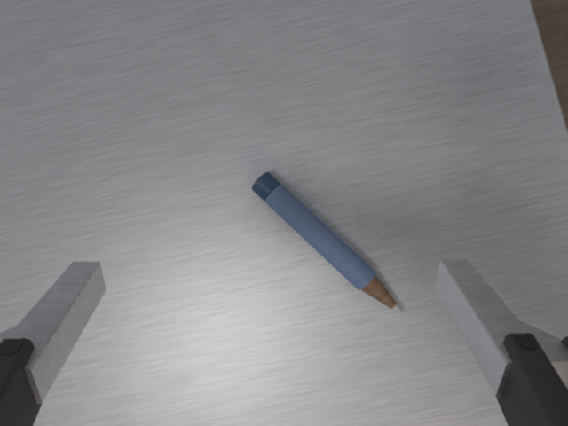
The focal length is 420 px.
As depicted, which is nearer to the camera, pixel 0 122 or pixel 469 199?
pixel 469 199

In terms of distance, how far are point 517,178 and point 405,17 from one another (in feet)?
0.502

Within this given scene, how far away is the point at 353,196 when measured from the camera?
0.327m

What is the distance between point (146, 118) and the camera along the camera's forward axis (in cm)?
34.3

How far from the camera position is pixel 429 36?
1.095 feet

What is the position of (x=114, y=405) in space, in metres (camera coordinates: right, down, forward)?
(-0.130, 0.147, 0.325)

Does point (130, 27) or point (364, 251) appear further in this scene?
point (130, 27)

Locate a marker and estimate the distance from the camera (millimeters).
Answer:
(322, 239), 307 millimeters

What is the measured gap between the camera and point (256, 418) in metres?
0.317

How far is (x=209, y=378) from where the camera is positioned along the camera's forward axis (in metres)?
0.322

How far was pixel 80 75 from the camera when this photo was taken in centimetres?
34.9

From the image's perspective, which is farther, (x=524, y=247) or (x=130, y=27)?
(x=130, y=27)

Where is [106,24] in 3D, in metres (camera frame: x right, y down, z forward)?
(-0.147, -0.156, 0.352)

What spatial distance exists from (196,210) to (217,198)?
1.9cm

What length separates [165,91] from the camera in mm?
344

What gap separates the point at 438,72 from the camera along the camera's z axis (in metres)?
0.331

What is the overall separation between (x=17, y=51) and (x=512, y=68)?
0.401 metres

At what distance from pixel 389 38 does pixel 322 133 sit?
9.2 cm
